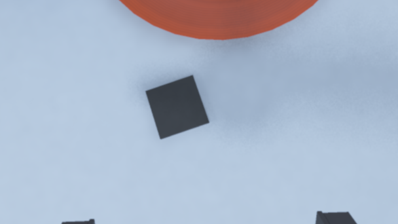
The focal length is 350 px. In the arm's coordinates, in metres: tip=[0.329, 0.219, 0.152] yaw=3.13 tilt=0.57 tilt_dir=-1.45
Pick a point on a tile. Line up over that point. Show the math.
Tile: at (177, 106)
Where the gripper would land: (210, 200)
Error right in the picture: about -0.026 m
Error up in the picture: about 0.083 m
Picture right, in the arm's axes = (cos(yaw), sin(yaw)) = (cos(3.13), sin(3.13)) = (-1.000, 0.012)
Picture up, in the arm's axes = (-sin(yaw), cos(yaw)) = (-0.012, -1.000)
Move = error right * picture right + error up * picture up = -0.026 * (-1.000, 0.012) + 0.083 * (-0.012, -1.000) = (0.025, -0.083) m
Target = tip + move = (0.329, 0.219) + (0.025, -0.083) = (0.354, 0.136) m
Length of the move = sqrt(0.025^2 + (-0.083)^2) = 0.087 m
Lined up already (within 0.02 m)? 0.087 >= 0.02, so no
